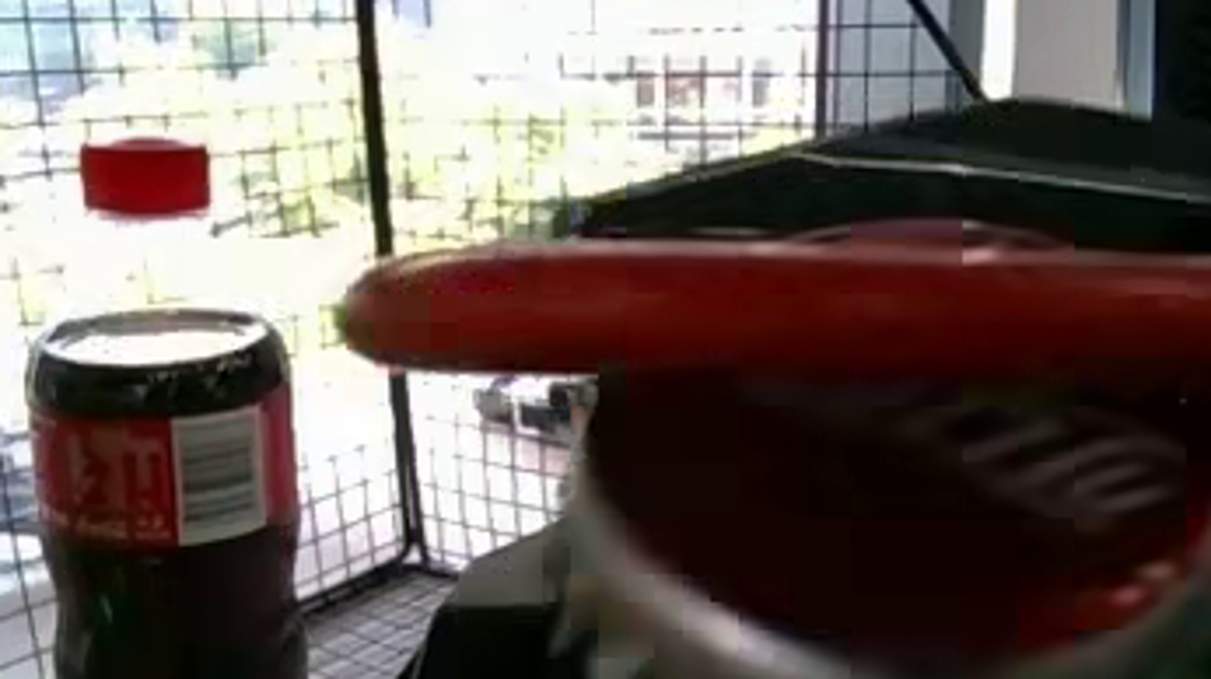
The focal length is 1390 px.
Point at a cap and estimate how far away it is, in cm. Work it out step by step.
Pixel: (145, 173)
Edges: (82, 176), (208, 176)
Apparent size = 208 - 82 = 126 px
Physical size ≈ 2.8 cm
Depth = focal length × physical size / apparent size = 1390 × 2.8 / 126 = 30.9 cm
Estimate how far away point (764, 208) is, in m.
0.091
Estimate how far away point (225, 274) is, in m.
0.346
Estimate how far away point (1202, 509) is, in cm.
6.8
